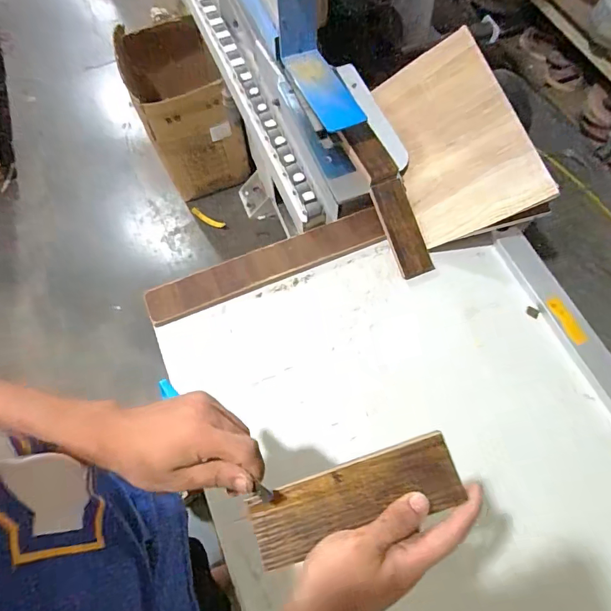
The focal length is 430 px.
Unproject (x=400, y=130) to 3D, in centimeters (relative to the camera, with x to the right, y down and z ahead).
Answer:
(19.2, -35.4, 86.9)

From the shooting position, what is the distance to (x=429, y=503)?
354 millimetres

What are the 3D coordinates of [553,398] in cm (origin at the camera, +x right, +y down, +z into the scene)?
(41.6, 15.7, 72.3)

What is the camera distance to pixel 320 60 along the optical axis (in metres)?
0.926

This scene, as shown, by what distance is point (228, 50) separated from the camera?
996mm

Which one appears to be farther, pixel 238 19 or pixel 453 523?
pixel 238 19

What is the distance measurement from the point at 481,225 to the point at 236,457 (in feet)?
2.029

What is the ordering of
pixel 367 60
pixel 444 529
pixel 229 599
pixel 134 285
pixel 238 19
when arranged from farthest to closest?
pixel 134 285, pixel 238 19, pixel 367 60, pixel 229 599, pixel 444 529

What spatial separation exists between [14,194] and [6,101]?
653 millimetres

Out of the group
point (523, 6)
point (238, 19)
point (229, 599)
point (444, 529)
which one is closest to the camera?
point (444, 529)

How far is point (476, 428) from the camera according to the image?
2.414ft

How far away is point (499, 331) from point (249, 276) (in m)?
0.465

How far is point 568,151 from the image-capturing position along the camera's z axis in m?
2.044

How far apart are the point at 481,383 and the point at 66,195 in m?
2.143

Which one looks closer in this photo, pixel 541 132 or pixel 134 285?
pixel 134 285

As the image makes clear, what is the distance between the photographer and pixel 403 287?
806 millimetres

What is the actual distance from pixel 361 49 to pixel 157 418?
1.263 meters

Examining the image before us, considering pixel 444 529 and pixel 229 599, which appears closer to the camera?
pixel 444 529

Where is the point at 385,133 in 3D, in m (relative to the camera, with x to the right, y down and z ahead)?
(0.161, -0.348, 0.870)

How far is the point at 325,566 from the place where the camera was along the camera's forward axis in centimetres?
32.0

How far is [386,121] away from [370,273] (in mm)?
331

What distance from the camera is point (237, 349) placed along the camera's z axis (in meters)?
0.771

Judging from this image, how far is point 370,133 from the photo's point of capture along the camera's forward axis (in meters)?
0.807
